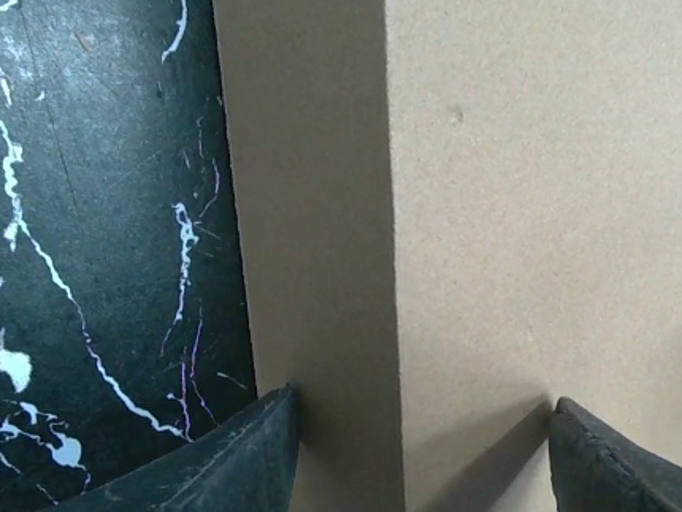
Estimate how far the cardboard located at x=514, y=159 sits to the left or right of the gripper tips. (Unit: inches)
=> 0.7 in right
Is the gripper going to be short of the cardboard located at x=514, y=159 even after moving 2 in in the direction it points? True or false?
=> false
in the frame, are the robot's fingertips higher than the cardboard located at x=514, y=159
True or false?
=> false
